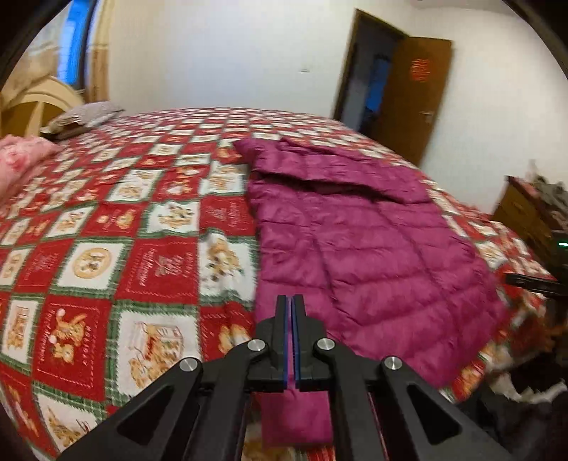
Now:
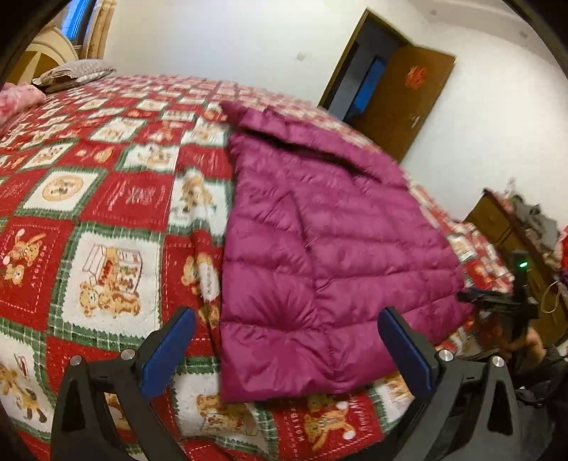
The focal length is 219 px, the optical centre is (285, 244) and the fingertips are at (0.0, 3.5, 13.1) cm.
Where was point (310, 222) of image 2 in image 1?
[336, 272]
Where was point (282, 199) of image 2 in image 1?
[306, 252]
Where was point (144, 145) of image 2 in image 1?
[164, 203]
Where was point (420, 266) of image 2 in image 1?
[447, 292]
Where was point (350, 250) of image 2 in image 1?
[376, 296]
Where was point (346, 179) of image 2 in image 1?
[368, 209]
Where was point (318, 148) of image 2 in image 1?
[336, 181]
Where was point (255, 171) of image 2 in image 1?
[276, 223]
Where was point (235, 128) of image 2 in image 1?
[251, 169]
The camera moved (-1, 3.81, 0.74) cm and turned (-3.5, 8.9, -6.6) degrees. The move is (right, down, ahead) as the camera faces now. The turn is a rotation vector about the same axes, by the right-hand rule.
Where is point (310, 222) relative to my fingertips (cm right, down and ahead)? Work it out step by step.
Same point in image 1: (336, 272)
Lens distortion: small
Corrected for the turn = (336, 272) rotated by (3.5, -8.9, 6.6) degrees = (298, 262)
Shift in y = 262 − 222 = 40 px
Pixels from centre = 262 − 244 = 18 px
Depth = (focal length × move down − pixels from centre × move ahead) / shift = (219 × 3.81 − 18 × 0.74) / 40 = (834.39 − 13.32) / 40 = 821.07 / 40 = 20.5 cm
Right of the camera = (x − centre x) × depth / focal length = (310 − 285) × 20.5 / 219 = 2.3 cm
Down from the camera = (y − centre y) × depth / focal length = (222 − 244) × 20.5 / 219 = -2.1 cm
From the fingertips = (right, down, depth) − fingertips = (2.3, -2.1, 20.5) − (0.0, 3.5, 13.1) = (2.3, -5.6, 7.4) cm
If I closed now, would that point be between the fingertips? no
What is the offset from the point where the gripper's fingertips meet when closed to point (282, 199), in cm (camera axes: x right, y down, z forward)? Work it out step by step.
Same point in image 1: (306, 252)
Lens distortion: small
Corrected for the turn = (306, 252) rotated by (3.5, -8.9, 6.6) degrees = (272, 239)
Shift in y = 239 − 199 = 40 px
Pixels from centre = 239 − 244 = -5 px
Depth = (focal length × move down − pixels from centre × move ahead) / shift = (219 × 3.81 − (-5) × 0.74) / 40 = (834.39 − (-3.7)) / 40 = 838.09 / 40 = 21.0 cm
Right of the camera ≈ -0.4 cm
Down from the camera ≈ -4.4 cm
From the fingertips = (right, down, depth) − fingertips = (-0.4, -4.4, 21.0) − (0.0, 3.5, 13.1) = (-0.4, -7.9, 7.9) cm
If I closed now, would that point be between the fingertips? no
